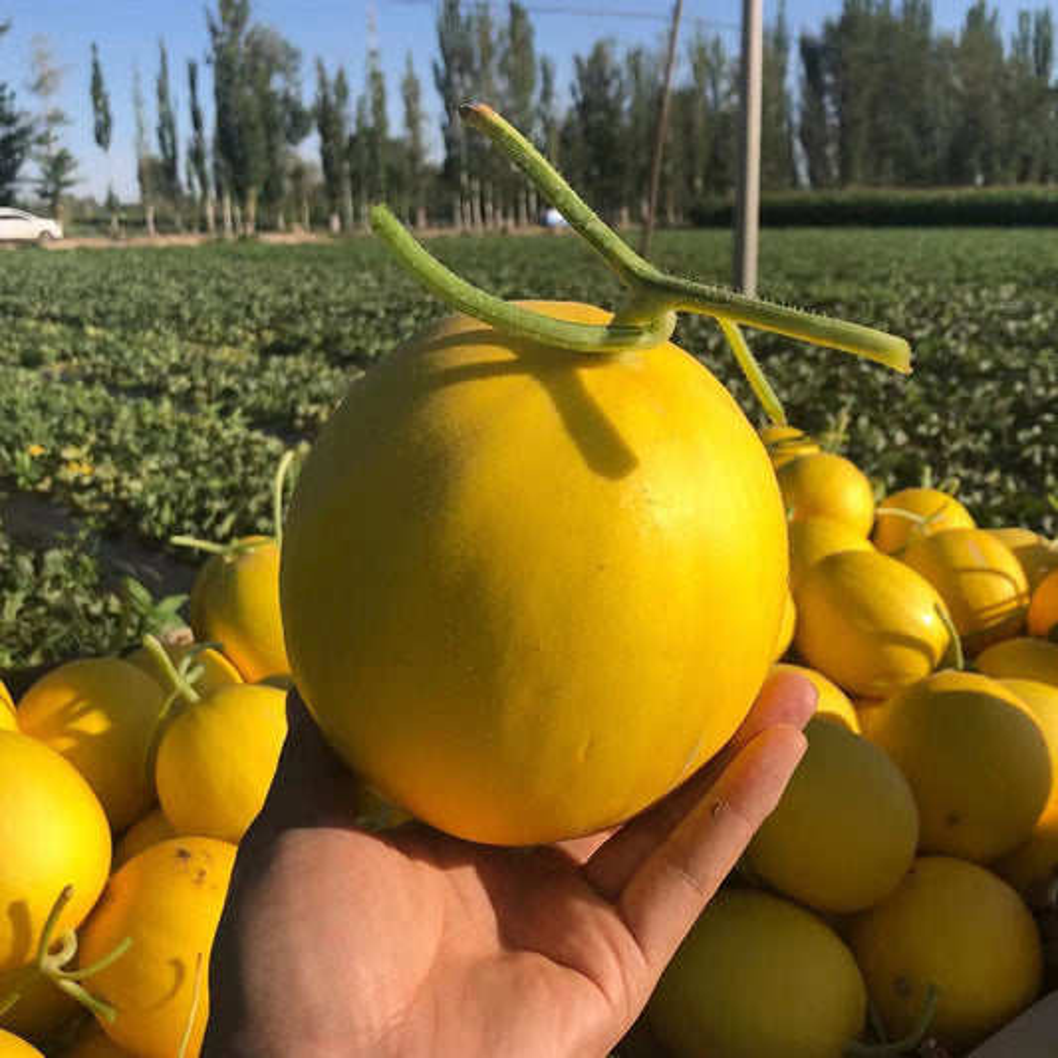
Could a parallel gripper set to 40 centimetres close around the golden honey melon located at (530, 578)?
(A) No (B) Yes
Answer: (B)
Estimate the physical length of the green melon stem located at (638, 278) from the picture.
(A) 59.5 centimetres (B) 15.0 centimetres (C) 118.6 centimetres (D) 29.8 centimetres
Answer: (B)
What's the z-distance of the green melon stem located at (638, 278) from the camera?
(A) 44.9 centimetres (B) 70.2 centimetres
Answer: (A)
